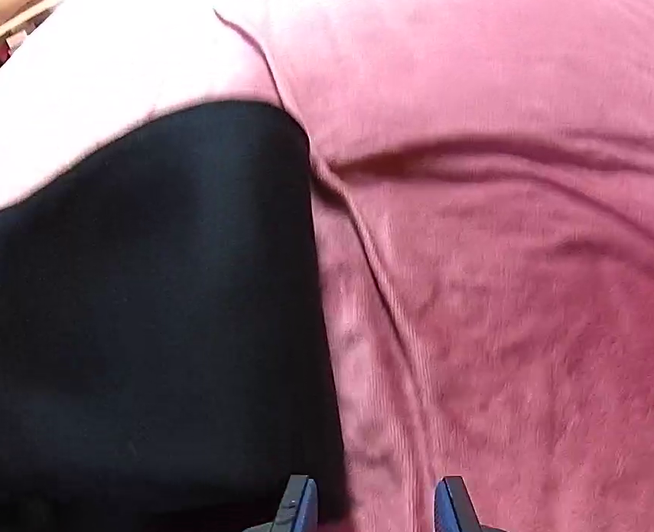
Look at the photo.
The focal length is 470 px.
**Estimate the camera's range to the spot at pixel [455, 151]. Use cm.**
Roughly 22.9 cm from the viewpoint.

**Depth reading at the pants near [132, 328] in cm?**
I'd say 14.8 cm.

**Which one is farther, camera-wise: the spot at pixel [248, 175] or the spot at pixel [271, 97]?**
The more distant is the spot at pixel [271, 97].

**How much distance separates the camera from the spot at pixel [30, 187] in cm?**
Looks like 28.9 cm.

